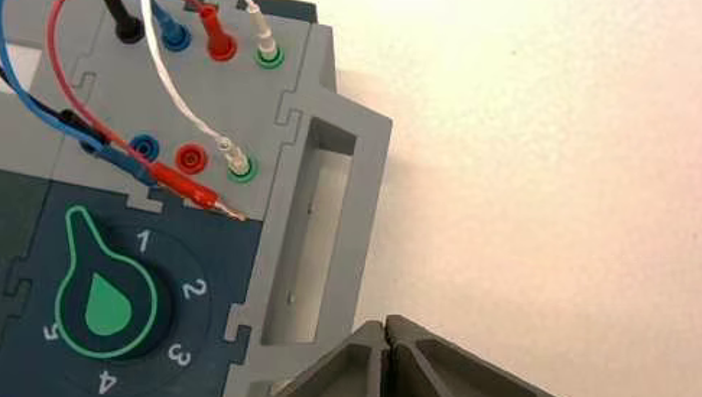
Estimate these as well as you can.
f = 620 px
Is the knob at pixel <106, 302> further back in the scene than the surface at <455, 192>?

No.

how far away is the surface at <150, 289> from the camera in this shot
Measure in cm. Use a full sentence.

The estimated depth of the surface at <150, 289> from the camera is 24.3 centimeters.

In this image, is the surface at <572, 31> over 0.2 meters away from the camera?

Yes.

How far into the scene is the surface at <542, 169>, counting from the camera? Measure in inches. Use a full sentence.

The surface at <542, 169> appears at a camera distance of 14.3 inches.

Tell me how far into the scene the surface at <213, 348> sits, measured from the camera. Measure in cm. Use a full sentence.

The surface at <213, 348> sits 25.5 centimeters from the camera.

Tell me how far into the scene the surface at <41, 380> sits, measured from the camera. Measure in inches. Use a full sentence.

The z-distance from the camera to the surface at <41, 380> is 10.0 inches.

